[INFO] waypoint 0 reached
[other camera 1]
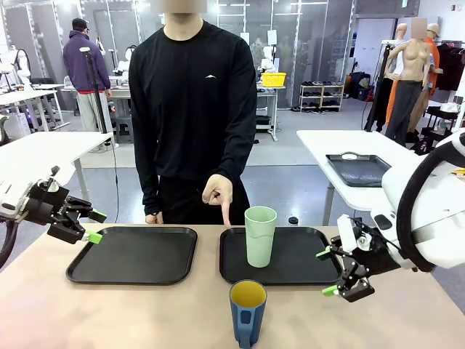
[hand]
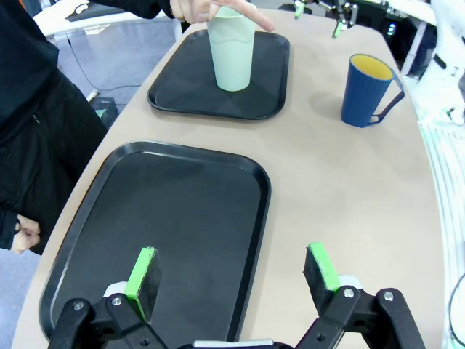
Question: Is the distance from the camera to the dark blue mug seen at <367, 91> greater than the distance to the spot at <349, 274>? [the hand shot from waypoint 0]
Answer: Yep.

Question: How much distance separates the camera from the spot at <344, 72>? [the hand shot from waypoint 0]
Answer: Approximately 0.538m.

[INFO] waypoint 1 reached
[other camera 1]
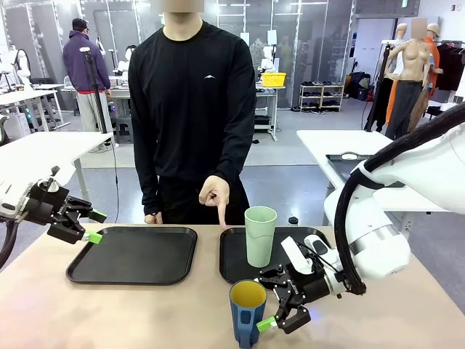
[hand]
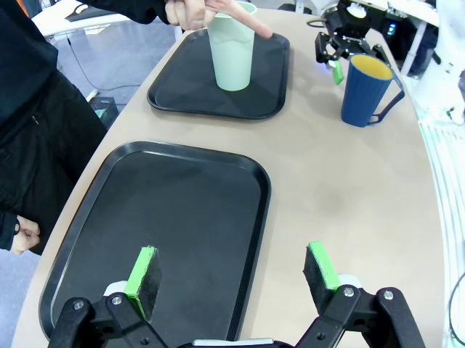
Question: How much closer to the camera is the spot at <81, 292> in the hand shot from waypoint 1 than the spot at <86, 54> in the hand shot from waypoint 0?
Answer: 2.194m.

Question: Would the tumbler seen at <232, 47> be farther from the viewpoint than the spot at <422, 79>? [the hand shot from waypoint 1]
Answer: Nope.

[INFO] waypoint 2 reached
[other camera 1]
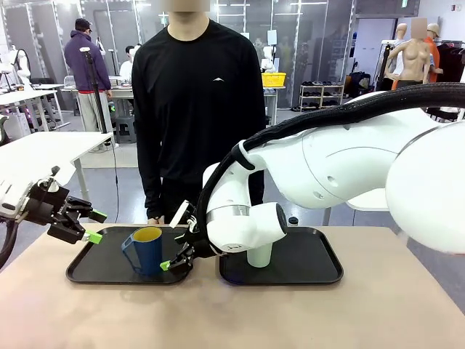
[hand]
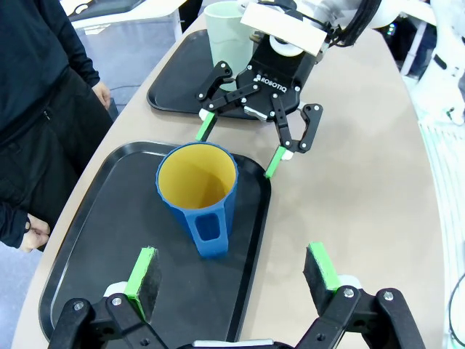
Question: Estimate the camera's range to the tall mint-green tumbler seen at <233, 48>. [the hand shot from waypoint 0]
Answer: Approximately 0.410m.

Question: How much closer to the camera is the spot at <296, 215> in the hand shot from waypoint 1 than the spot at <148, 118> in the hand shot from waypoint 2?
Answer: 0.118m.

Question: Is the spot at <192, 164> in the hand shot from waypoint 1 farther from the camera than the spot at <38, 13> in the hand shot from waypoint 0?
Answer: Nope.

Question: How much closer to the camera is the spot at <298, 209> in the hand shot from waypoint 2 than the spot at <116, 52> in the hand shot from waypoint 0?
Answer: 2.040m.

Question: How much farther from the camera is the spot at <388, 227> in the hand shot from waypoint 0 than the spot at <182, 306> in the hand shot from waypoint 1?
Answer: 0.049m.

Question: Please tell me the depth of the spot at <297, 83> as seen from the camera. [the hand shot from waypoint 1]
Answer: Approximately 0.512m.

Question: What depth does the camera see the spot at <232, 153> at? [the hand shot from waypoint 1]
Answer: Approximately 0.390m.

